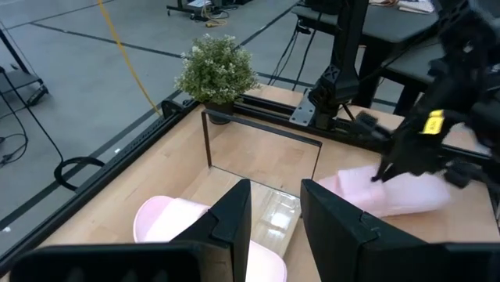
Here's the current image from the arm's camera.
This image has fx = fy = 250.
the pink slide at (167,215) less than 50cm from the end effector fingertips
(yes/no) Yes.
